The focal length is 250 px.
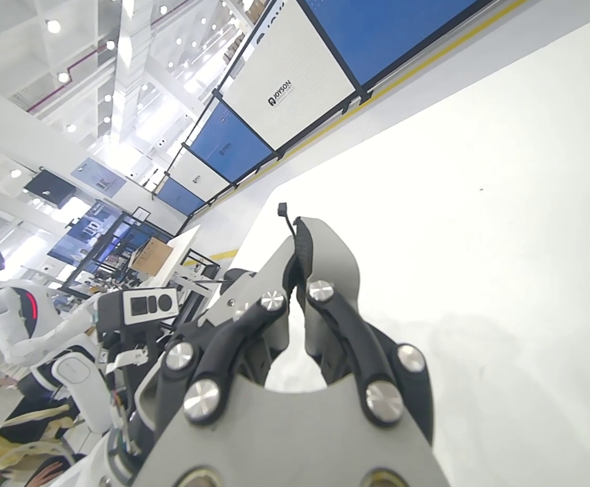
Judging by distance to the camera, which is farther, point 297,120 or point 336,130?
point 297,120

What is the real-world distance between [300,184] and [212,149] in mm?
3009

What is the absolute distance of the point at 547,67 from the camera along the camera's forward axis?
258 millimetres

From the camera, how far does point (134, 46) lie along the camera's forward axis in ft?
13.588

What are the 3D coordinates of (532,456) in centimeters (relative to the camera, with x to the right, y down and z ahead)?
(13.9, 12.4, 13.5)

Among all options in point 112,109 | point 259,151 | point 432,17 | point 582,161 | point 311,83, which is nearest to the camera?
point 582,161

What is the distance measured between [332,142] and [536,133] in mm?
1982

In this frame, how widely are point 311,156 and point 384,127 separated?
0.760 metres

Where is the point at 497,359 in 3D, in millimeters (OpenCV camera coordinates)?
(147, 83, 168)

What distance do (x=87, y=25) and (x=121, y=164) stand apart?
2214 millimetres

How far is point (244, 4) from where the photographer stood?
4.501m

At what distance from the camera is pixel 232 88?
2394 mm

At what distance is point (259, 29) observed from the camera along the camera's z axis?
75.99 inches

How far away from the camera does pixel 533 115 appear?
0.244 meters

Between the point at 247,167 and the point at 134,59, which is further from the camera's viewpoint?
the point at 134,59

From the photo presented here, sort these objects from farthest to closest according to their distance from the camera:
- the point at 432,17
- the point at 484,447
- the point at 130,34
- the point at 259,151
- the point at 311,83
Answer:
the point at 130,34
the point at 259,151
the point at 311,83
the point at 432,17
the point at 484,447

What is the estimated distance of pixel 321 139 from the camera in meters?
2.260

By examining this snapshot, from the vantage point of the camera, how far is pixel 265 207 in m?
0.701

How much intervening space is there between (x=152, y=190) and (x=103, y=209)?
2.807ft

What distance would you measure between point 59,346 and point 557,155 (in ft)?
5.962

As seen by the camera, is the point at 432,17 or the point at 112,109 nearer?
the point at 432,17

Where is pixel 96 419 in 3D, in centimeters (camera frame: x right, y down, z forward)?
(-112.6, 99.8, 138.3)

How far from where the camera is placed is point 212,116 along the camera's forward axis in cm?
274.3
